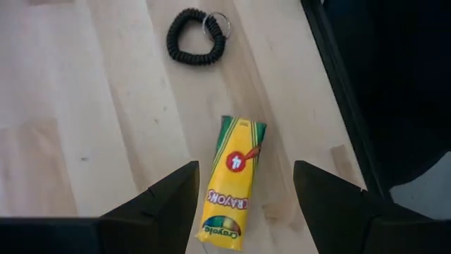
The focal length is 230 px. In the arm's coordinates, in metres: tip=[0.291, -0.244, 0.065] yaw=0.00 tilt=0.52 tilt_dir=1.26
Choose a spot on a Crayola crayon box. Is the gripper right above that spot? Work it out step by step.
Crayola crayon box: at (234, 184)
Going straight down, the gripper lands at: (228, 166)
Offset right in the picture ≈ 0.005 m
Offset up in the picture ≈ -0.013 m
Picture right, in the arm's axes = (cos(yaw), sin(yaw)) = (cos(0.00), sin(0.00)) = (1.000, 0.000)
Picture up, in the arm's axes = (-sin(yaw), cos(yaw)) = (0.000, 1.000)
Move = offset right * picture right + offset up * picture up = 0.005 * (1.000, 0.000) + (-0.013) * (0.000, 1.000) = (0.005, -0.013) m
Goal = tip + move = (0.291, -0.244) + (0.005, -0.013) = (0.296, -0.257) m
Length of the move = sqrt(0.005^2 + (-0.013)^2) = 0.014 m
Lined up (within 0.02 m)? 0.014 < 0.02, so yes
